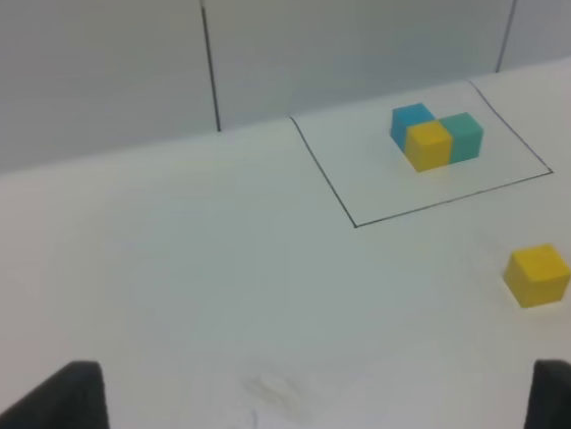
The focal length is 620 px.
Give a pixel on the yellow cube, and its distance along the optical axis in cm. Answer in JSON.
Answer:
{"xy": [537, 276], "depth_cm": 51.4}

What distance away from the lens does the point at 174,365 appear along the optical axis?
0.517 meters

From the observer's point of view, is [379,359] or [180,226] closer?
[379,359]

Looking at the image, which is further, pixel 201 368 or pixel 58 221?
pixel 58 221

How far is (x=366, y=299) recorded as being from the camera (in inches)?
21.62

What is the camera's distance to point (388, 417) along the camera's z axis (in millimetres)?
466

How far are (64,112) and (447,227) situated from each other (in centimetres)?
45.2

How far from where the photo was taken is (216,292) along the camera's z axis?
0.571 metres

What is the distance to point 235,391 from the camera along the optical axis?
1.621 feet

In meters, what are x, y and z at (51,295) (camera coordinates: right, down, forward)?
(-0.219, 0.075, 0.587)

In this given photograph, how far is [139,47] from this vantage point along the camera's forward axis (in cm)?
69.9

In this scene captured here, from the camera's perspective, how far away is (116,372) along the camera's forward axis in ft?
1.700

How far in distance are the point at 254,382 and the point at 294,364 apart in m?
0.036

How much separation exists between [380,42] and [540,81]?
0.686 ft

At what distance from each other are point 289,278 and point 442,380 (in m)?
0.165

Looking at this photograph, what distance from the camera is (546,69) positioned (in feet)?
2.600

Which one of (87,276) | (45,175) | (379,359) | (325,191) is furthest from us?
(45,175)

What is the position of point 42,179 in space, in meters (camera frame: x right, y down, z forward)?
(-0.278, -0.039, 0.721)
